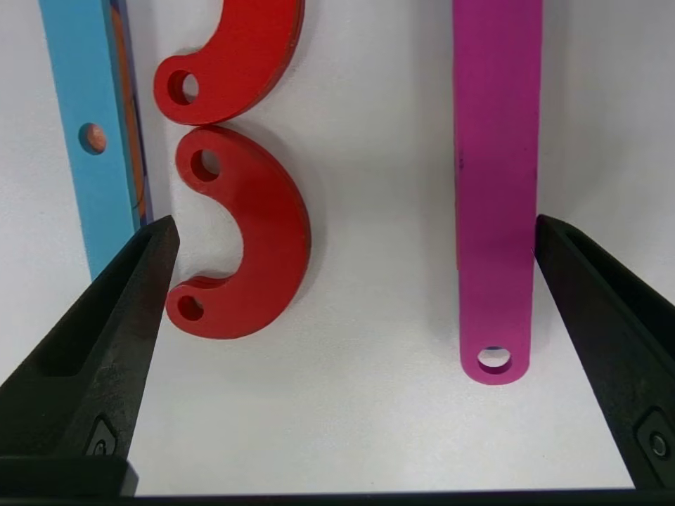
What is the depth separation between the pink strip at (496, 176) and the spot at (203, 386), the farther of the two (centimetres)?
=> 5.5 cm
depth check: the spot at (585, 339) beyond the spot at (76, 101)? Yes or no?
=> No
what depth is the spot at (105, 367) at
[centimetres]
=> 7.6 cm
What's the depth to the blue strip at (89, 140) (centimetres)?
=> 13.8 cm
